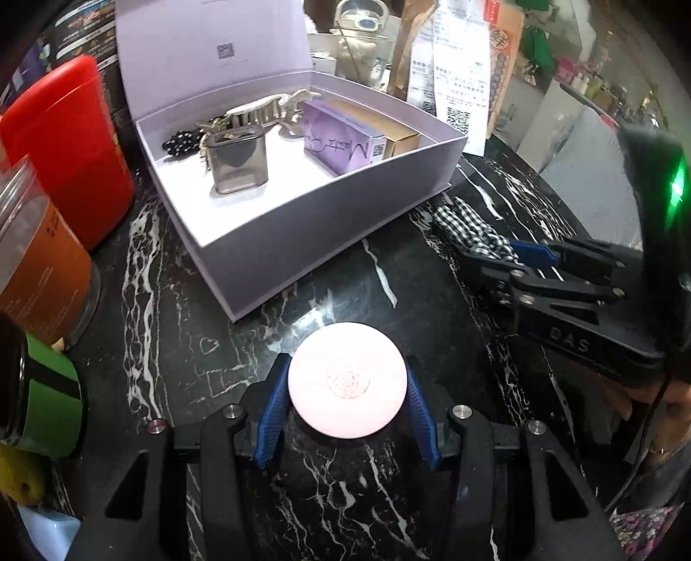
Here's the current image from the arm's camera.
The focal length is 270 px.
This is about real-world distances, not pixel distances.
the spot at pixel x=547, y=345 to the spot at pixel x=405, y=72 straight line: 33 centimetres.
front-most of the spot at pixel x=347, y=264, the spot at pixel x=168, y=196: The spot at pixel x=168, y=196.
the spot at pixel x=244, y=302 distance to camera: 13 centimetres.
